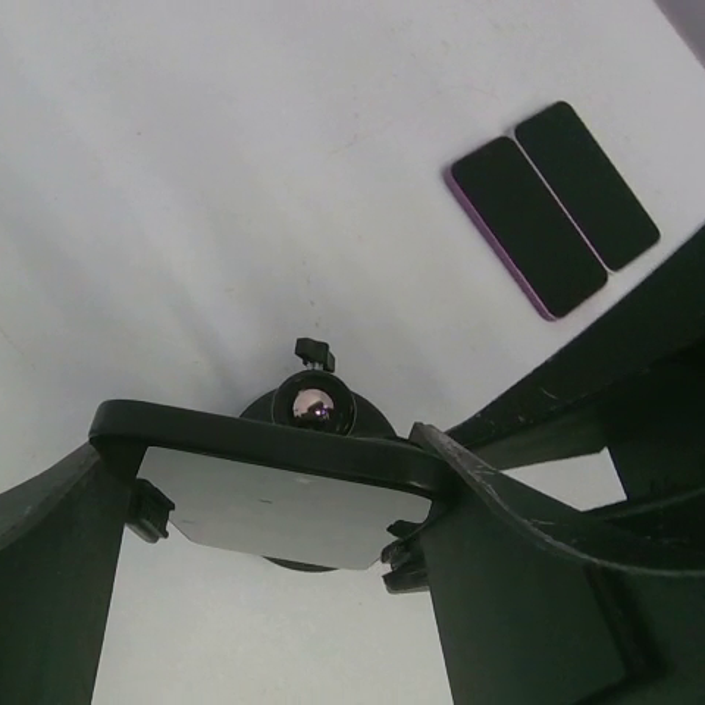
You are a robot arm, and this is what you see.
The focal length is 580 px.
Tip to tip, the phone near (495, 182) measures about 144 mm.
